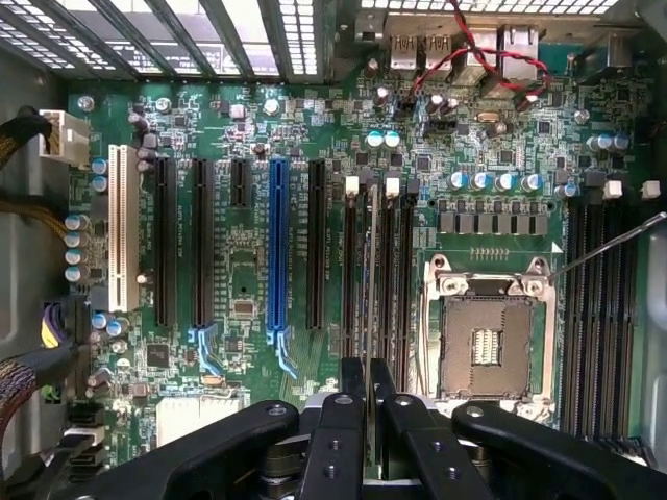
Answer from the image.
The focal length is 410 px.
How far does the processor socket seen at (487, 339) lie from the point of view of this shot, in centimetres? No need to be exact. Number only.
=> 23
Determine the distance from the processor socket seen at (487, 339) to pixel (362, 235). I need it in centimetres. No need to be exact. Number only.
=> 9
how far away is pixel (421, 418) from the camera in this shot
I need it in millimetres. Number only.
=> 101
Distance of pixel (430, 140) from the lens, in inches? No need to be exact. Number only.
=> 9
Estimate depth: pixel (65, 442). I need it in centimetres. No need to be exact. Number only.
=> 21
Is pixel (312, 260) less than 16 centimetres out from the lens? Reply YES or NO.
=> NO
